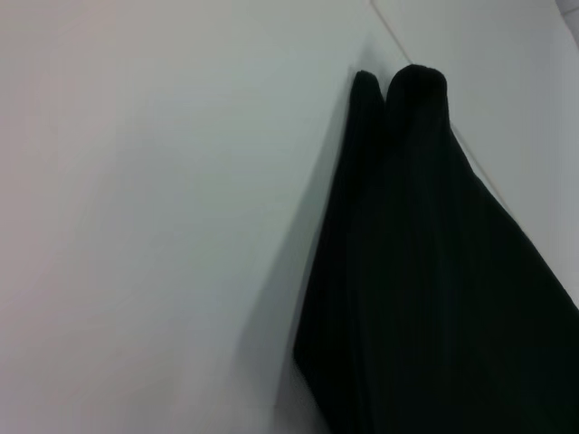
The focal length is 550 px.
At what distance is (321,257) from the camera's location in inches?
9.45

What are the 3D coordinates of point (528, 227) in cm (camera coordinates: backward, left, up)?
(-48.0, -21.2, -0.6)

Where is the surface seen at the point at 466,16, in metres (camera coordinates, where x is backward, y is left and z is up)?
(-0.488, -0.160, 0.179)

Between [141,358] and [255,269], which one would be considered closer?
[141,358]

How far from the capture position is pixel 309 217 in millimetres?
245

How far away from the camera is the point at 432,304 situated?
27.3cm

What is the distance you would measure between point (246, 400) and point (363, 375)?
5.4 centimetres

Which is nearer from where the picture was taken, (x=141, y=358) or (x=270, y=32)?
(x=141, y=358)

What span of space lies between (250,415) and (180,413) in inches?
1.19

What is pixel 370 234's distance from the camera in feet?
0.837

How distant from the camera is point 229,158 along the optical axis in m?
0.213

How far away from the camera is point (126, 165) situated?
17.5 cm

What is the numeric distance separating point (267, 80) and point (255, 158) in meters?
0.042

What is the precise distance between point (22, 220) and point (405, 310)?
0.174 m

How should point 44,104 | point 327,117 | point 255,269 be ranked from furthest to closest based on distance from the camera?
point 327,117
point 255,269
point 44,104

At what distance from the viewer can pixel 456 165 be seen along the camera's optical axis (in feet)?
1.168

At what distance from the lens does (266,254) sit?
216 mm

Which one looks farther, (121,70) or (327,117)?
(327,117)

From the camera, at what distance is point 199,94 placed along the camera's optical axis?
0.209 meters

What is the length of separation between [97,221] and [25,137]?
30 mm

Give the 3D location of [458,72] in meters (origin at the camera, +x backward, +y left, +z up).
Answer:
(-0.435, -0.137, 0.116)

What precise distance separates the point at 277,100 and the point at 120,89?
84mm

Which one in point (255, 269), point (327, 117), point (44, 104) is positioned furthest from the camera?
point (327, 117)
